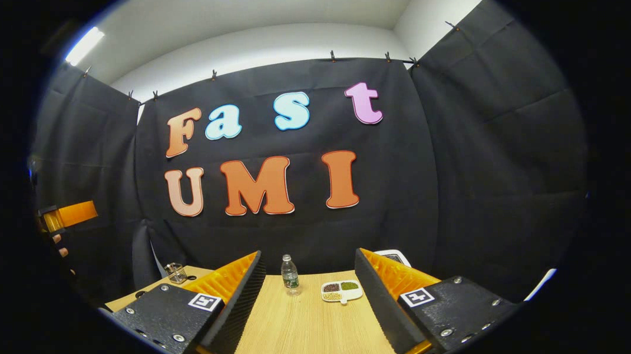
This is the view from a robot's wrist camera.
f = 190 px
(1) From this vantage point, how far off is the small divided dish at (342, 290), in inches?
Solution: 24.5 in
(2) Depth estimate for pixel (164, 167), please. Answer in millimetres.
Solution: 908 mm
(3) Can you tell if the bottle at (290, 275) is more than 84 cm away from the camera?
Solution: no
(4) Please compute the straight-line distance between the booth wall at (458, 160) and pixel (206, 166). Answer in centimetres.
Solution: 131.8 cm
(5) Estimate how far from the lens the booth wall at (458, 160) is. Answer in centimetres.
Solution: 74.3 cm
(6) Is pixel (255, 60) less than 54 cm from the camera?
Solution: no
